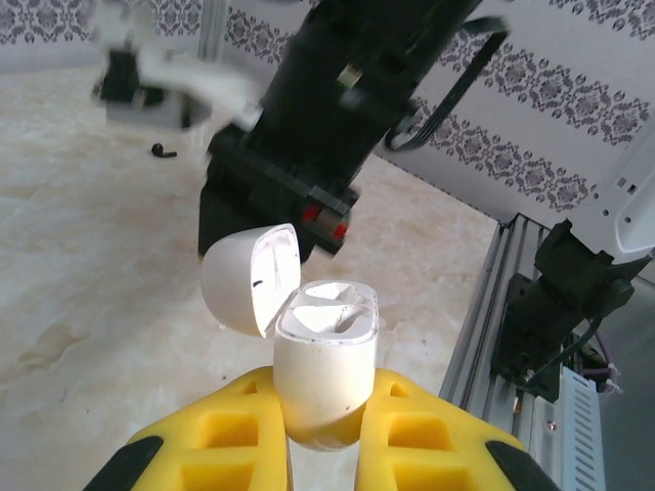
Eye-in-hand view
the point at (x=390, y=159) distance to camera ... 31.9 inches.
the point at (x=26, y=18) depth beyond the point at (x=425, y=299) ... 3.7 inches.
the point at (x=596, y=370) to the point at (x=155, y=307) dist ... 19.3 inches.
